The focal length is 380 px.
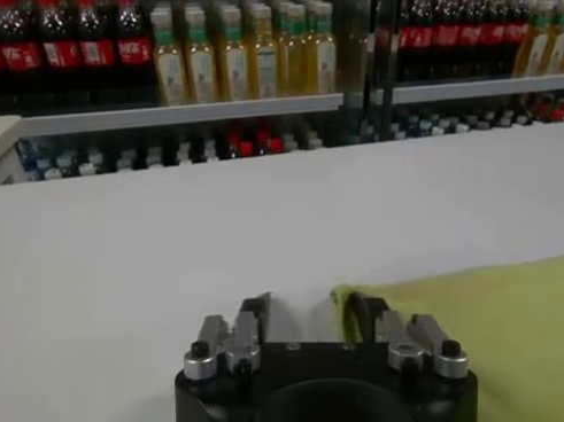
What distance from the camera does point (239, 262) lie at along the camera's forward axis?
0.877 ft

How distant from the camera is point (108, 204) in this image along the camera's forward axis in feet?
1.11

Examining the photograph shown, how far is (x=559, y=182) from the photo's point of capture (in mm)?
362

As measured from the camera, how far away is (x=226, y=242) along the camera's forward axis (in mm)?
288

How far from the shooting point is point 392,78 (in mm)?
852

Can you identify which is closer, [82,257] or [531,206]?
[82,257]

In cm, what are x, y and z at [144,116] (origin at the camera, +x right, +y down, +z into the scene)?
(-30.4, -20.9, 84.2)

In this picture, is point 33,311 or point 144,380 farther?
point 33,311

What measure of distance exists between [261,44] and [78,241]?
0.70 meters

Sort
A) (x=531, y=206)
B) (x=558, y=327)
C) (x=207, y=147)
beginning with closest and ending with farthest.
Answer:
1. (x=558, y=327)
2. (x=531, y=206)
3. (x=207, y=147)

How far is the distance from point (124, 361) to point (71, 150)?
37.40 inches

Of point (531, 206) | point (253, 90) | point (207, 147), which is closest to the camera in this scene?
point (531, 206)

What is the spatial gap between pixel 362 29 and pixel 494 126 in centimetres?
63.2

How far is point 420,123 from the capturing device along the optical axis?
1123mm

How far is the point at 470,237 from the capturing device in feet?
0.94

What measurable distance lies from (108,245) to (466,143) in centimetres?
40.3

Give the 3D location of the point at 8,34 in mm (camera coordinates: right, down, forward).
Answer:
(-524, -338, 735)

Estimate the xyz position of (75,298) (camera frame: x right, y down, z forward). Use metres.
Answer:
(-0.130, 0.055, 0.239)

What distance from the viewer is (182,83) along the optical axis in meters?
0.85

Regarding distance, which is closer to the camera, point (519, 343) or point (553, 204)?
point (519, 343)

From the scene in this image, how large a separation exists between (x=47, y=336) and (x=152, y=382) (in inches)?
2.92

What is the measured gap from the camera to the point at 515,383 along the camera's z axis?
17.7cm

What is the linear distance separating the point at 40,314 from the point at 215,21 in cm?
78.3
